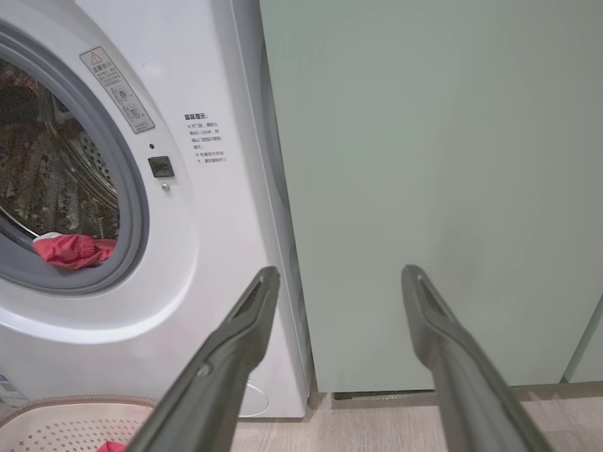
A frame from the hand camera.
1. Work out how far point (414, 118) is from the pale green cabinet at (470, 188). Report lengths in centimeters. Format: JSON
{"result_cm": 10.3}
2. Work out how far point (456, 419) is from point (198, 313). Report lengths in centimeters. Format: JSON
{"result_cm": 42.9}
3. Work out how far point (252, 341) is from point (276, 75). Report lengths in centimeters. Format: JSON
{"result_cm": 28.4}
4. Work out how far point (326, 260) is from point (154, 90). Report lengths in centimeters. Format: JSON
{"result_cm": 25.3}
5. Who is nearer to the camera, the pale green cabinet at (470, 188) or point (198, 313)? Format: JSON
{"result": "pale green cabinet at (470, 188)"}
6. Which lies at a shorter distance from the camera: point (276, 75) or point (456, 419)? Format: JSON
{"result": "point (456, 419)"}
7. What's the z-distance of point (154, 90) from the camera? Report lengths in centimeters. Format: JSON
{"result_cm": 31.4}
